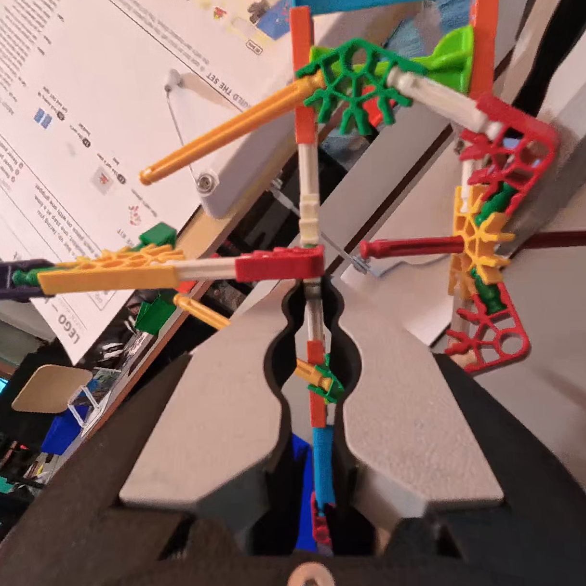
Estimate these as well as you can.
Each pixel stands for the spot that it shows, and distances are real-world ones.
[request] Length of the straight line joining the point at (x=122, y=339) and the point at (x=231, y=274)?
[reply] ~226.1 cm
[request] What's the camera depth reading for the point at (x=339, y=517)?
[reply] ~15.2 cm
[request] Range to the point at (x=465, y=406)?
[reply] ~7.7 cm
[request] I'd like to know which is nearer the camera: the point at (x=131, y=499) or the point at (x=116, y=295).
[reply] the point at (x=131, y=499)
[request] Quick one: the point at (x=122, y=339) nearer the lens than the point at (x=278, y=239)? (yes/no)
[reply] no
